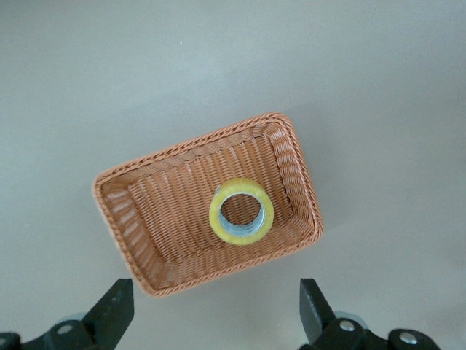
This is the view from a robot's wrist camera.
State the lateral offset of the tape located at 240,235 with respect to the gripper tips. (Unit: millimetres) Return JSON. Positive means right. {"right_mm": 19}
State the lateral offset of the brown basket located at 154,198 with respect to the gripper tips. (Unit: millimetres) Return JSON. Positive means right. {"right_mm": -138}
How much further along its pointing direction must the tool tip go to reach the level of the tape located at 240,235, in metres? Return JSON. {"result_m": 0.313}
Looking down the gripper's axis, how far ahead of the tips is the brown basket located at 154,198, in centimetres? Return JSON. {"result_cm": 35.3}
